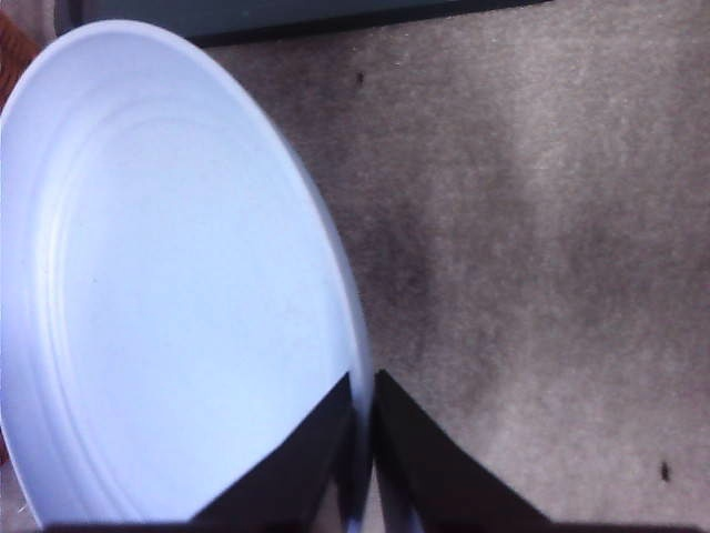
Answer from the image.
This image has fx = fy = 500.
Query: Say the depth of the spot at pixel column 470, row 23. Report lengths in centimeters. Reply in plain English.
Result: About 17.6cm.
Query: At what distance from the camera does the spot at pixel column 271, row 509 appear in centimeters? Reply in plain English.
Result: I'd estimate 6.8cm.
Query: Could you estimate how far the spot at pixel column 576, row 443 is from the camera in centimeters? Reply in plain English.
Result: Depth: 15.4cm.
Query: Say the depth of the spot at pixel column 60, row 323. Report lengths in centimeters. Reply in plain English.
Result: Its depth is about 21.7cm.
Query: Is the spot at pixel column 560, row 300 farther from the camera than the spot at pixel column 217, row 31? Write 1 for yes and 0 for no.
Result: 0
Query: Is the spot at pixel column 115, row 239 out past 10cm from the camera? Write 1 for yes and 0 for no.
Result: 1
